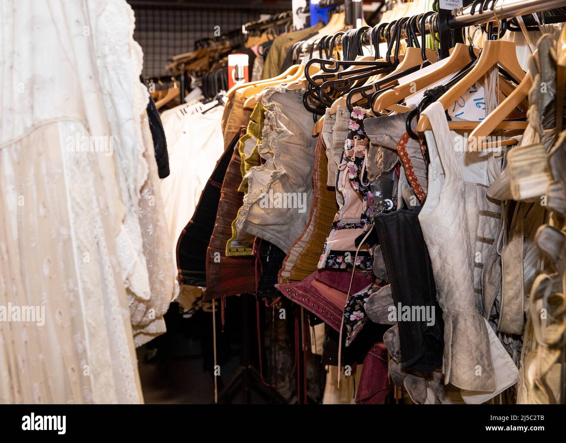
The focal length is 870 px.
Measured end to end, the black garment at pixel <411, 287> is approximately 0.32 m.
The gray garment at pixel <457, 258> is at a depth of 1.67 m.
Judging from the image, the gray garment at pixel <457, 258> is about 0.56 m long.
The estimated distance from the red floral strap at pixel <409, 167> to the black garment at pixel <411, 287> is 0.25 m.
